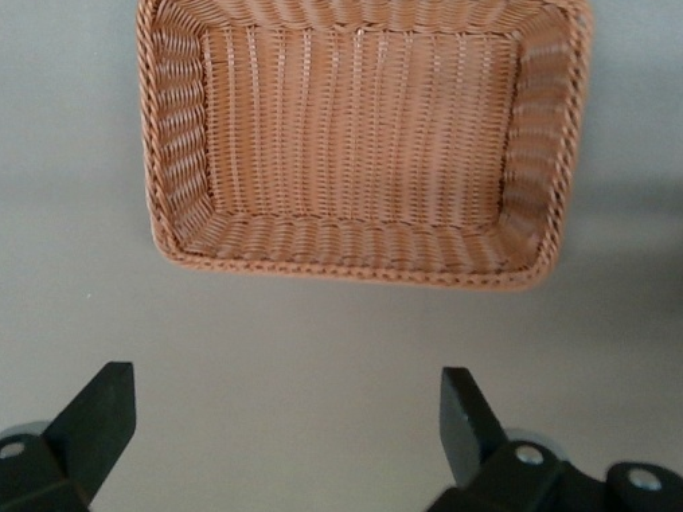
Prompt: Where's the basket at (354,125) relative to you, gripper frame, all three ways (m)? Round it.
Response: 0.04 meters right, then 0.10 meters up, then 0.31 meters forward

